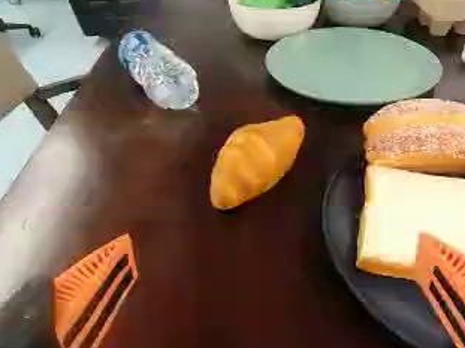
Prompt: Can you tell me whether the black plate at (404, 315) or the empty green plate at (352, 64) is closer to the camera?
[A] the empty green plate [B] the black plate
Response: B

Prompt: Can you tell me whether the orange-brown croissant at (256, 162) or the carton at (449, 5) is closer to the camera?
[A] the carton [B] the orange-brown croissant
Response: B

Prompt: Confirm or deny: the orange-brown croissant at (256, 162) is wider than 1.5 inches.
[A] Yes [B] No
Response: A

